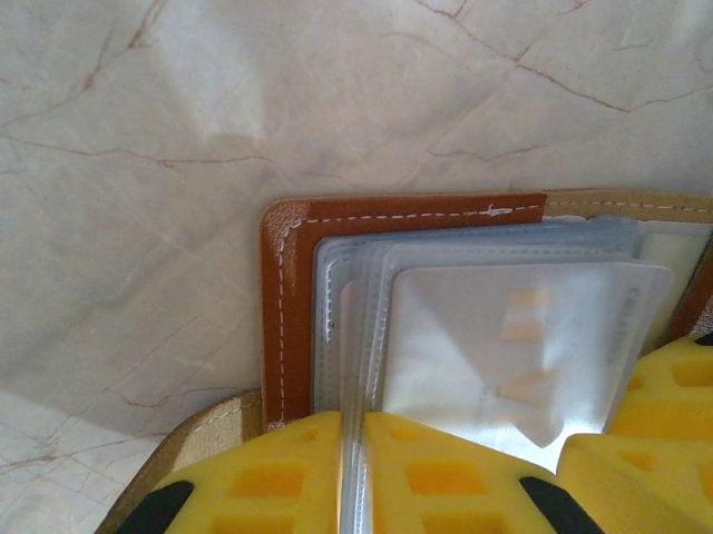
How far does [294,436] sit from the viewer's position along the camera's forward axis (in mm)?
77

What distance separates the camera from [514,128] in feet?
0.271

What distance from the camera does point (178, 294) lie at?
0.254 feet

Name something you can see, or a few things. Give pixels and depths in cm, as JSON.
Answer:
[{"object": "open card holder", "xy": [287, 293], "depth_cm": 7.9}]

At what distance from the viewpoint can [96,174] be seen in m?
0.065

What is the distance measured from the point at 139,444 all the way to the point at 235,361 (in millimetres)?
27

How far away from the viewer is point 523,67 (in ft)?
0.255

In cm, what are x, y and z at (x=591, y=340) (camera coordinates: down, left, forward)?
(1.5, -5.0, 9.1)

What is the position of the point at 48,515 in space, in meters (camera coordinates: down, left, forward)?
(0.052, 0.063, 0.090)

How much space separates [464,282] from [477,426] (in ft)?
0.123

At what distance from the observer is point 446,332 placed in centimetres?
8.4

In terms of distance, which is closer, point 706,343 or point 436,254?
point 436,254

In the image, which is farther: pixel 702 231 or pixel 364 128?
pixel 702 231

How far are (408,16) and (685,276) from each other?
94 millimetres

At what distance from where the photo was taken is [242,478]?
0.220 feet

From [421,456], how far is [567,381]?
4.5cm

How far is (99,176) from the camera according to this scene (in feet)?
0.214
